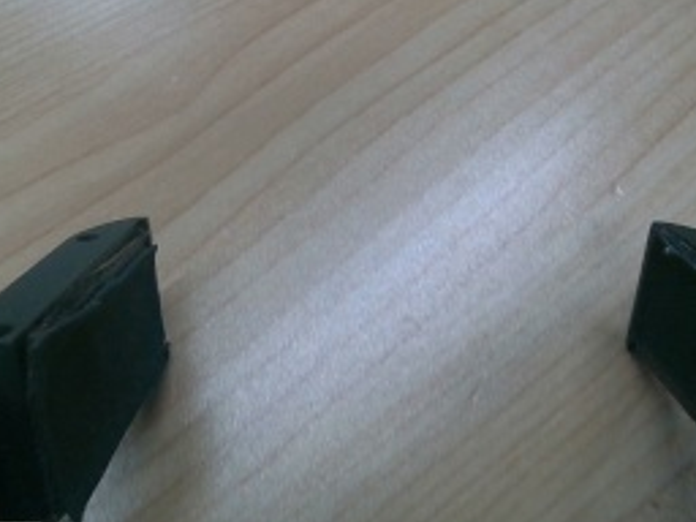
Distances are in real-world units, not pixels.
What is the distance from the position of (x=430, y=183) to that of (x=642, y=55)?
60 millimetres

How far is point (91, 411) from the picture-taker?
74 mm

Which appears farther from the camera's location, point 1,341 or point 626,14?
point 626,14

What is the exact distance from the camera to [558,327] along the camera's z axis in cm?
10.5

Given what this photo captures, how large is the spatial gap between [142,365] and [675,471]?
0.09 metres

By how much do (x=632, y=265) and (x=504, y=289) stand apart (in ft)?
0.08

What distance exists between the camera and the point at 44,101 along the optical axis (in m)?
0.12

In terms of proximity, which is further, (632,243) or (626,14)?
(626,14)

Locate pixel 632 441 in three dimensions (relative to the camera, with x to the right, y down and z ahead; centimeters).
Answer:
(4.7, 3.0, 9.7)

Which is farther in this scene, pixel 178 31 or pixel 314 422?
pixel 178 31

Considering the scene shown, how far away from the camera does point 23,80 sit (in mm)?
126

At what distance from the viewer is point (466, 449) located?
0.10 m

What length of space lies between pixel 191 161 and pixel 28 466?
68 mm

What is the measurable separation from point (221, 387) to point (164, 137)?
53mm

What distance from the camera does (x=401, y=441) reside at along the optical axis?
0.317 feet

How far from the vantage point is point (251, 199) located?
0.377ft

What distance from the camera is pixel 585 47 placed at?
132mm

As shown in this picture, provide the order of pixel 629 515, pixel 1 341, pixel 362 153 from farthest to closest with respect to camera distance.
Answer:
pixel 362 153 > pixel 629 515 > pixel 1 341

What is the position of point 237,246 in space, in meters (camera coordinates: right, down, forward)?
(-0.020, -0.003, 0.111)

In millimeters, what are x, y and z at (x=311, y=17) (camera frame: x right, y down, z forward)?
(-8, -55, 134)

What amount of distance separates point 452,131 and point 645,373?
59 millimetres

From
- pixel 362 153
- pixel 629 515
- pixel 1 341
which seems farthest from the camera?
pixel 362 153

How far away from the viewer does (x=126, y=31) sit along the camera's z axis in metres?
0.13
